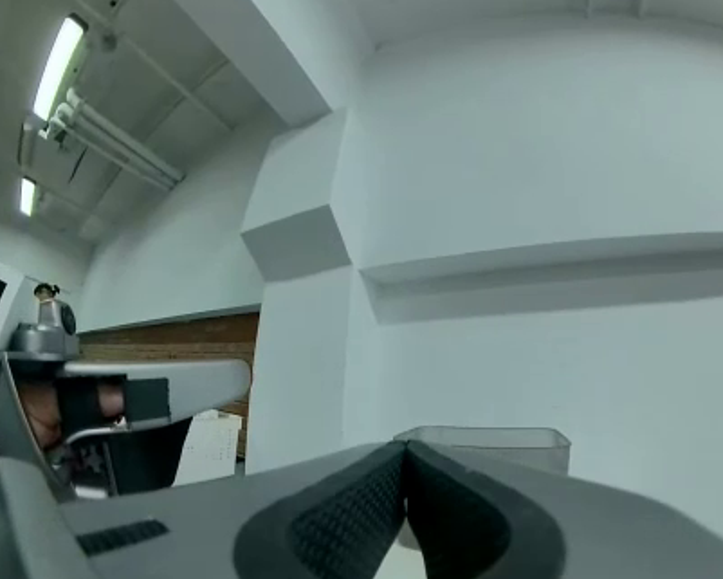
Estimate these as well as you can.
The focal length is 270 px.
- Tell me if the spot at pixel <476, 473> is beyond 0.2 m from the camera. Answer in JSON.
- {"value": false}
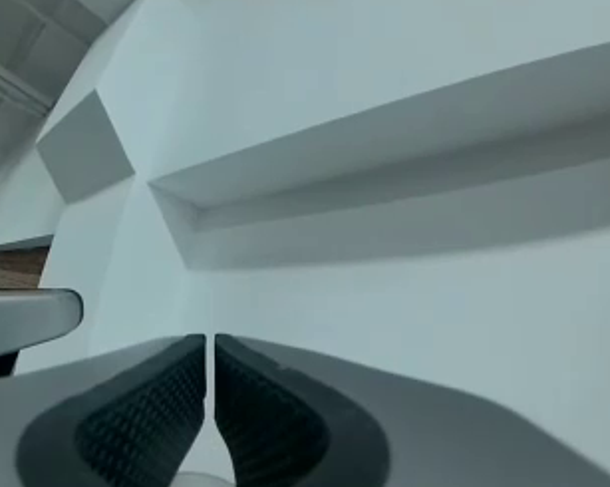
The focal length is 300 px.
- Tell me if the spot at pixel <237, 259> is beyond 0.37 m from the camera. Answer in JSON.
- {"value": true}
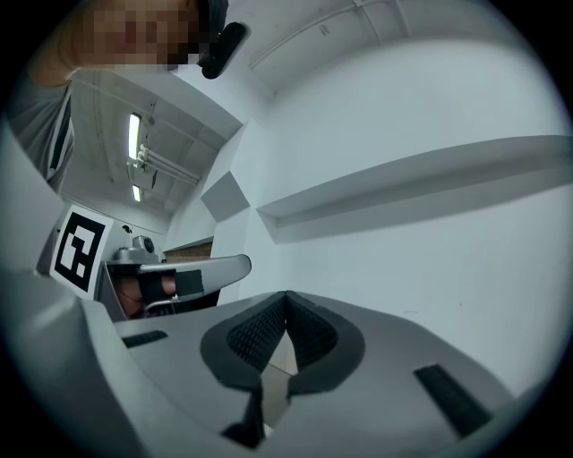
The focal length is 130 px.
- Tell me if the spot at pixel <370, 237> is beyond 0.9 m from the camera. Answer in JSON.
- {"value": false}
